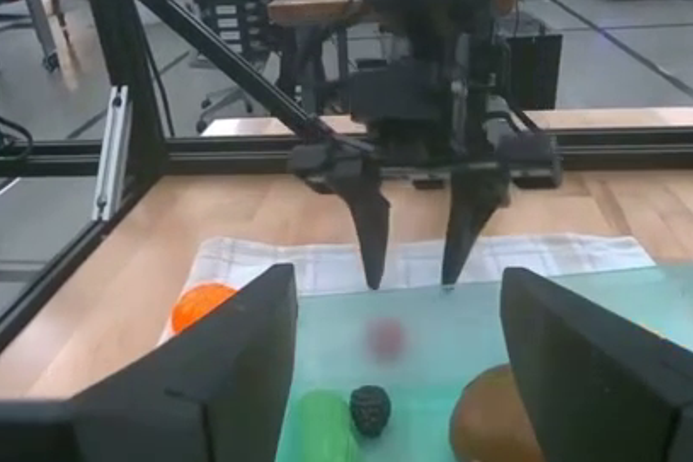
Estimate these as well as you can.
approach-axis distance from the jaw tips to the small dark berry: 15 cm.
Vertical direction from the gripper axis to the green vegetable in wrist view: Down.
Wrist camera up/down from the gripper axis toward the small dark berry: Down.
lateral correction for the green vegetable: 2 cm to the left.
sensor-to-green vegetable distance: 28 cm.
